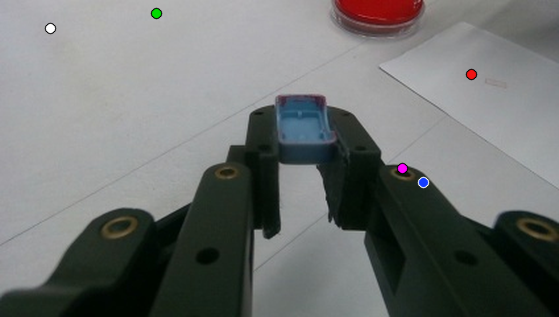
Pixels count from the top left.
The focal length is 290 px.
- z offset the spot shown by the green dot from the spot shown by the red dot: 5.9cm
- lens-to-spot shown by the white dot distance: 26.2cm
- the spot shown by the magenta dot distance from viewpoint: 8.0cm
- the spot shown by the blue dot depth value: 7.5cm
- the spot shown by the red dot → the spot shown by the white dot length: 36.3cm
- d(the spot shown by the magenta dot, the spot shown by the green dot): 28.4cm
